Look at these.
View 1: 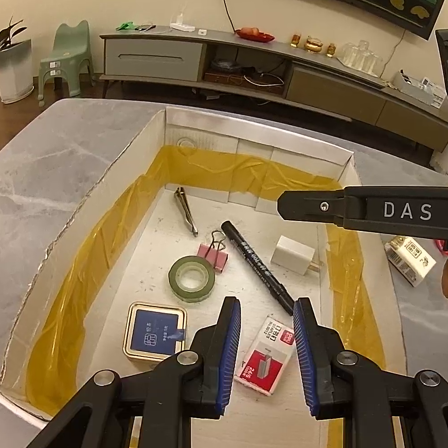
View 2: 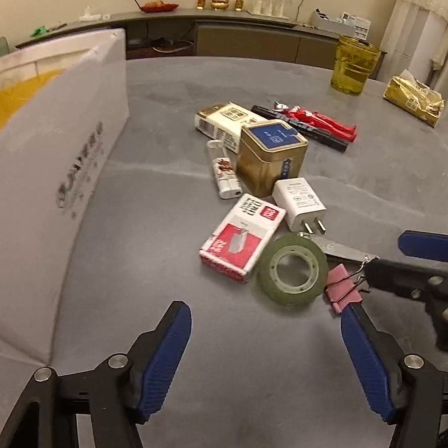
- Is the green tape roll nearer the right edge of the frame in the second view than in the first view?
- Yes.
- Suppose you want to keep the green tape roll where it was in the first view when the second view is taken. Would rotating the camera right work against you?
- No.
